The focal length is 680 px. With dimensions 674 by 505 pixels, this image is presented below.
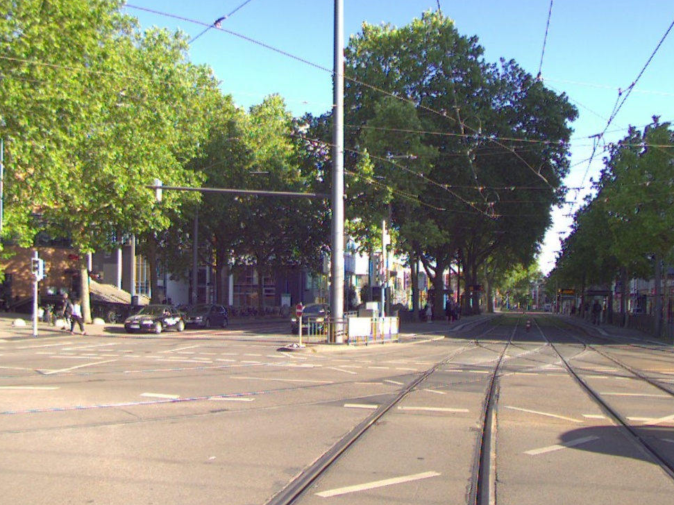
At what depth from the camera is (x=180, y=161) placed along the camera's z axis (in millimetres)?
44244

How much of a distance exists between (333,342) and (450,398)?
1223 centimetres

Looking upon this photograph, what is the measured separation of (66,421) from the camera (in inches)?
328

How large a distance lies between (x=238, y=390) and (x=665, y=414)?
21.5ft

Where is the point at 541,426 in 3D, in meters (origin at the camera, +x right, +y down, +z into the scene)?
(2.55, 2.12, 8.77)

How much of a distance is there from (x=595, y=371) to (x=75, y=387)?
11868 mm

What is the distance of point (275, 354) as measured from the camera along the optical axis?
64.2ft

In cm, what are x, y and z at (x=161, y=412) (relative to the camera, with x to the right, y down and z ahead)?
(-243, 212, 915)

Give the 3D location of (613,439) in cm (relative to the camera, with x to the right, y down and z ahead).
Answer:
(317, 209, 812)

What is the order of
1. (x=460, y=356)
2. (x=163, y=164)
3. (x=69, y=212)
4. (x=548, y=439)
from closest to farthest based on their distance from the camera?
(x=548, y=439)
(x=460, y=356)
(x=163, y=164)
(x=69, y=212)

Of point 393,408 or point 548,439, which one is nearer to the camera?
point 548,439

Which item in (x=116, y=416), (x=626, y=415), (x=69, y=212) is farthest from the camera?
(x=69, y=212)

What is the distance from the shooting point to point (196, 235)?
2230 inches

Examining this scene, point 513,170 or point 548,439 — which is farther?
point 513,170

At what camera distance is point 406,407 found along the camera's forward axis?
10.1 meters

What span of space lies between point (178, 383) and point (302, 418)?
12.4 feet

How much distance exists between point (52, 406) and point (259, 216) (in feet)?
160

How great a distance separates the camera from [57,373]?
1385 centimetres

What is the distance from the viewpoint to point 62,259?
70213 millimetres

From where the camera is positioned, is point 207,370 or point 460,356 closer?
point 207,370

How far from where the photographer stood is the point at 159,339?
28.6 meters

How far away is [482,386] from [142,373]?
22.8ft

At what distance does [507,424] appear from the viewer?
8.98 metres
